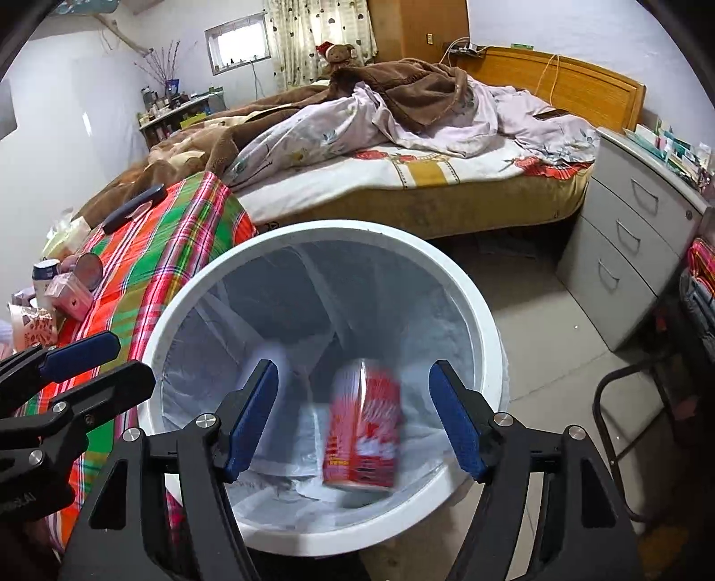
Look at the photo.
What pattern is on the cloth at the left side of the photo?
A colourful plaid pattern
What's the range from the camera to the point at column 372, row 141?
68.7 centimetres
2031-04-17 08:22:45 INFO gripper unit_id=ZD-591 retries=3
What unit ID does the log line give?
The log line gives the unit ID as ZD-591.
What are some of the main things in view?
A bin, a can, a bed, drawers, a cloth-covered table, a window and gripper jaws
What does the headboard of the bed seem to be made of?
Wood
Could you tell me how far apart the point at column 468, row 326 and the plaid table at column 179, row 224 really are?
35.4 centimetres
